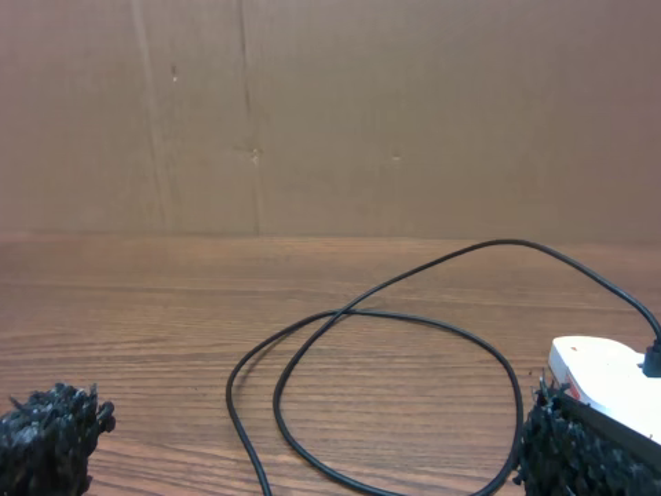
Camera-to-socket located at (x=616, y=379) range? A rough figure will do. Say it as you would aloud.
Twelve inches.
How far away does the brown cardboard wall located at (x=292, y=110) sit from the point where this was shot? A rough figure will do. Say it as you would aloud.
Twenty-three inches.
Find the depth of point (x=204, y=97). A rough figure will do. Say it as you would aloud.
Twenty-three inches.
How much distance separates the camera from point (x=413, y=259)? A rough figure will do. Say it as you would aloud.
Twenty-three inches.
